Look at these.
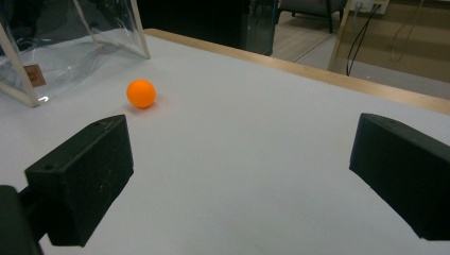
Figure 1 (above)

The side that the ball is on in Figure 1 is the left.
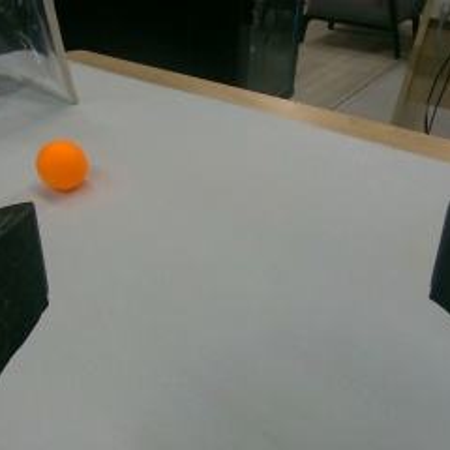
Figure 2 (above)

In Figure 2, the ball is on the left.
